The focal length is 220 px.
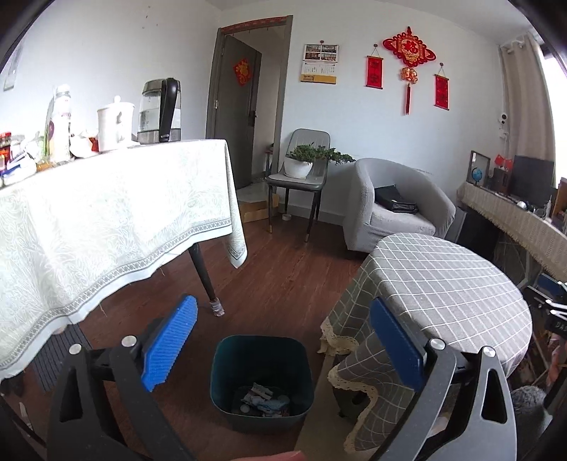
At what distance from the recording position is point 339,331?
445 millimetres

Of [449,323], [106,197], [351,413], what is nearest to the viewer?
[449,323]

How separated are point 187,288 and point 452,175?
7.170 feet

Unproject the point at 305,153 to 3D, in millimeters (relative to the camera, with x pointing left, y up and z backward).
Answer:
(-167, 572, -1451)

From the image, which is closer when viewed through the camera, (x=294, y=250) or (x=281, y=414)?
(x=281, y=414)

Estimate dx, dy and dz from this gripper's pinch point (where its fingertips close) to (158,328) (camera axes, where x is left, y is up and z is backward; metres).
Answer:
(0.054, -0.007, 0.051)

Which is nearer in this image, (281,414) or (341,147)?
(281,414)

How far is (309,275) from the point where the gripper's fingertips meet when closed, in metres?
1.145

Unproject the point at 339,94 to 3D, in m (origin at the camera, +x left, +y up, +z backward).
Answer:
(-0.495, 1.199, -1.541)

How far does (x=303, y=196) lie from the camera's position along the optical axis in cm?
201.0

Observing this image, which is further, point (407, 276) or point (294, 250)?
point (294, 250)

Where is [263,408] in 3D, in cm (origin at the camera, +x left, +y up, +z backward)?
(5.3, -50.0, -48.1)

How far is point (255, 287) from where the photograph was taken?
111.0 cm

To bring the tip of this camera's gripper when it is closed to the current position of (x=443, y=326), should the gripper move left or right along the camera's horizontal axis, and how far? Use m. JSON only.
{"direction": "right", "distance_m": 0.256}

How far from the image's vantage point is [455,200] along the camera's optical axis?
1.490 m

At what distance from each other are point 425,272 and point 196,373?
78.0 cm

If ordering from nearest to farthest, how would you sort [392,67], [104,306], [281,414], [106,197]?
[106,197], [281,414], [104,306], [392,67]

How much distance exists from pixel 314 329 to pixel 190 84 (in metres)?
2.291

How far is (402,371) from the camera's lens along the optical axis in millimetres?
69

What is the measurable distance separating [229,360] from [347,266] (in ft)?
3.381

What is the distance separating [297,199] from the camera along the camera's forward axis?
2.041m

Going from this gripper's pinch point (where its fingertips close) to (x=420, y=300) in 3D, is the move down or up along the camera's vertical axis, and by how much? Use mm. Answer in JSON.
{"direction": "down", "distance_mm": 79}

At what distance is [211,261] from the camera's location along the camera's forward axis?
1.291 m

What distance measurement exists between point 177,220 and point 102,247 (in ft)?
0.692

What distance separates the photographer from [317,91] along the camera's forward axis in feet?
5.222

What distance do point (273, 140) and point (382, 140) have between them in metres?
1.648

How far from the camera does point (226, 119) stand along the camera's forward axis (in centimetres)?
227.8
